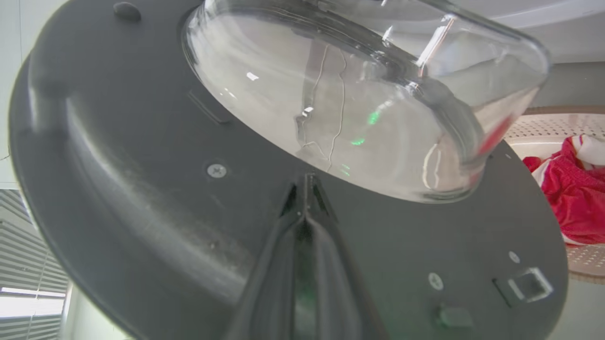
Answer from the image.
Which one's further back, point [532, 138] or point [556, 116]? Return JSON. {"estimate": "point [532, 138]"}
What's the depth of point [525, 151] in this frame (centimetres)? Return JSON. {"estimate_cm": 45.0}
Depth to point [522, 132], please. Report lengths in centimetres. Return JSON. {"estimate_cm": 45.1}
